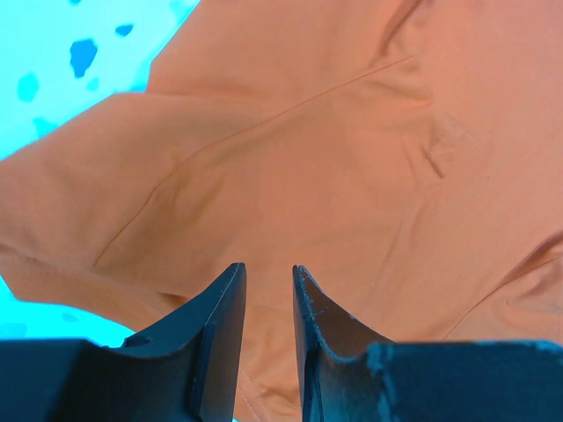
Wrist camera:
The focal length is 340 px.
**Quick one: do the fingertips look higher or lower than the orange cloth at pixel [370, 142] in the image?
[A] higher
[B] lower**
B

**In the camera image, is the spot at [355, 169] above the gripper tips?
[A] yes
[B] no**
A

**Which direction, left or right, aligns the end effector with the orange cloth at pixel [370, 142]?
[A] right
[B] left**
A

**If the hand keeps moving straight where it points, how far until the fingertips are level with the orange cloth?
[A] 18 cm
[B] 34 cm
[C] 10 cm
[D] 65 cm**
C

